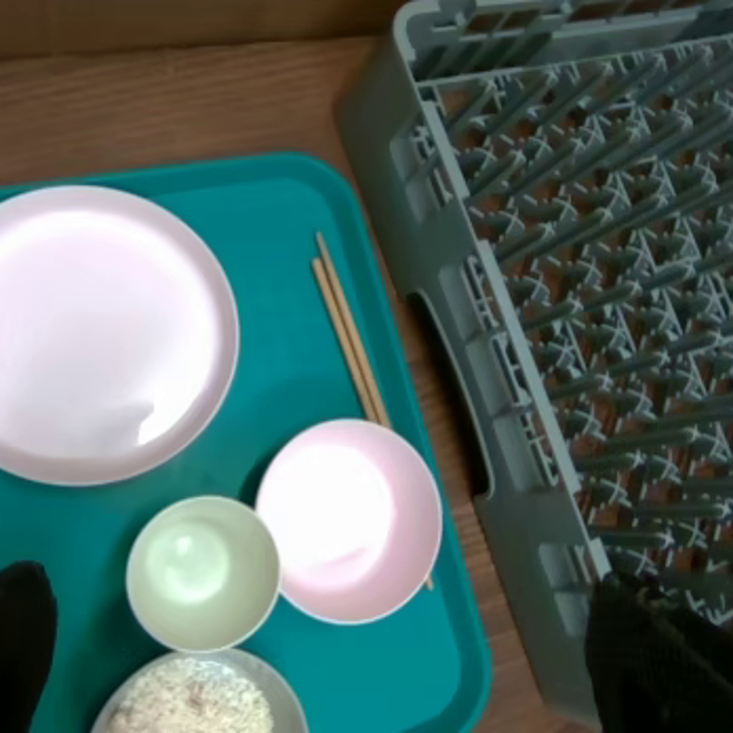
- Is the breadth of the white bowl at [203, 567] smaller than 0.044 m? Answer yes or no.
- No.
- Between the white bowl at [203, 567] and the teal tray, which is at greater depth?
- The teal tray.
